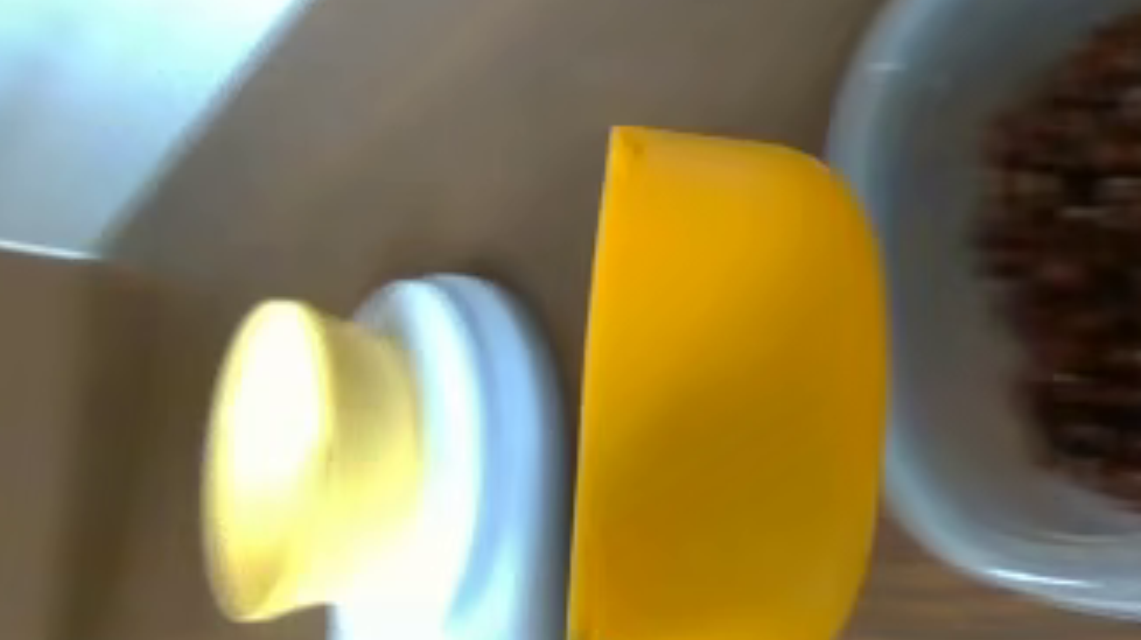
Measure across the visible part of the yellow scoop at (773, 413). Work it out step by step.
Actual span ≈ 3.1 cm
Opposite edges: (582, 400), (882, 421)
Span in pixels = √((882 - 582)² + (421 - 400)²) = 301 px
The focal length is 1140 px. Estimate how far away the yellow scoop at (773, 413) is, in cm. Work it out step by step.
Depth = focal length · actual span / span in pixels = 1140 · 3.1 / 301 = 11.7 cm
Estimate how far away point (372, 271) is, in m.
0.581
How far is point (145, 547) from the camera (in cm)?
85.7
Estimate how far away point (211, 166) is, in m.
0.856
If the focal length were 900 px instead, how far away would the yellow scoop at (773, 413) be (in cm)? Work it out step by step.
Depth = focal length · actual span / span in pixels = 900 · 3.1 / 301 = 9.3 cm
